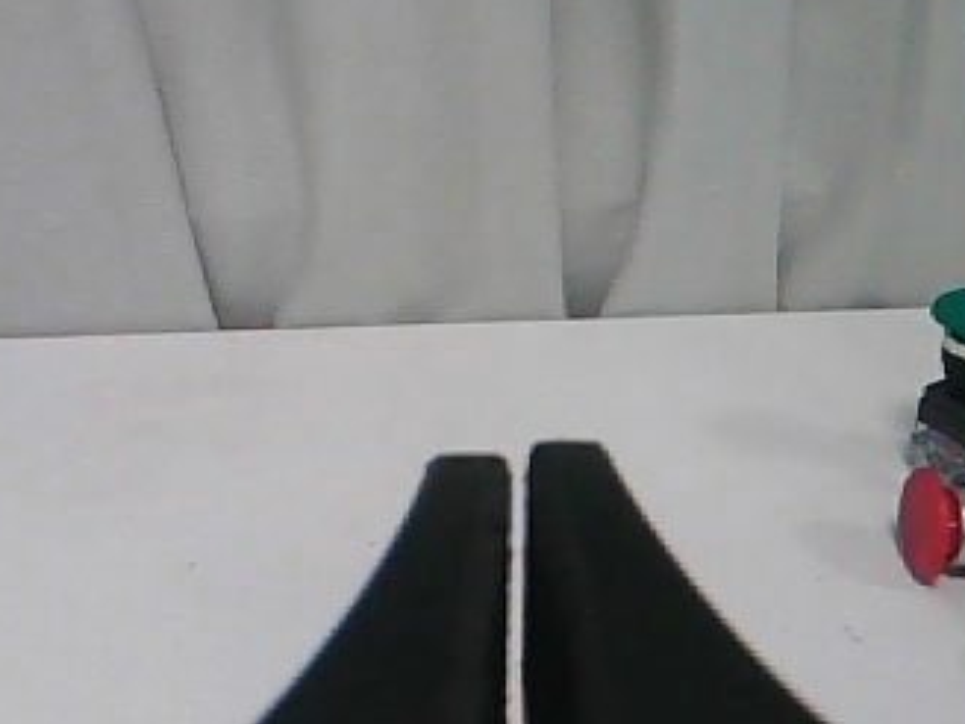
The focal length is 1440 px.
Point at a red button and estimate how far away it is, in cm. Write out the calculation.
Position in the image: (928, 507)
Edge pixels: (929, 469), (929, 584)
Span in the image = 584 - 469 = 115 px
Physical span ~ 3.9 cm
Depth = focal length * physical span / span in the image = 1440 * 3.9 / 115 = 48.8 cm
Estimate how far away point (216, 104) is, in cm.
66.4
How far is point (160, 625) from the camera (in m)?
0.505
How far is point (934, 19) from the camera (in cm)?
64.8
